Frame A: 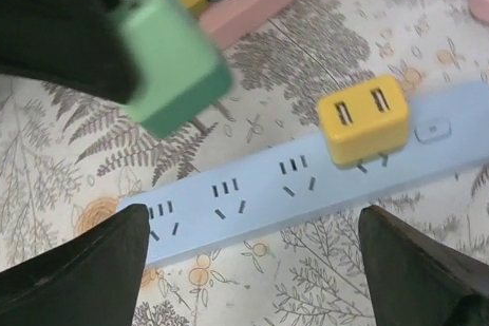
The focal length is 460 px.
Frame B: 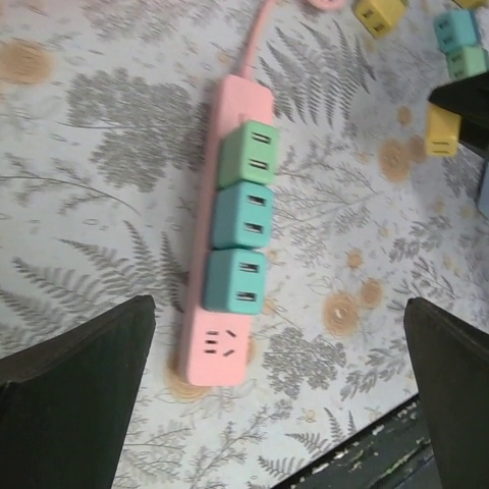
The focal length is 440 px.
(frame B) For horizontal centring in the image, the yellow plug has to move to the left.
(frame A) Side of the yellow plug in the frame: right.
